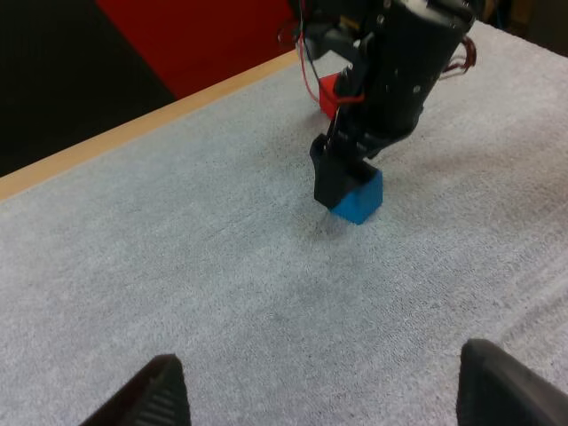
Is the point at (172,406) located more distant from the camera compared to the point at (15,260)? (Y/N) N.
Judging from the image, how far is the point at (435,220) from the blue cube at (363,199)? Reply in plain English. Roughly 7.3 cm in a straight line.
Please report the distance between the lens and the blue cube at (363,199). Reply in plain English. It's about 46.9 cm away.
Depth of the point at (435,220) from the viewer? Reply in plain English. I'd estimate 49.0 cm.
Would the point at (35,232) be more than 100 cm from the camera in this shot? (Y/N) N.
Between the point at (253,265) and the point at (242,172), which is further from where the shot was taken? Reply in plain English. Probably the point at (242,172).
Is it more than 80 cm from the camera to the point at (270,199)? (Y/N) N.
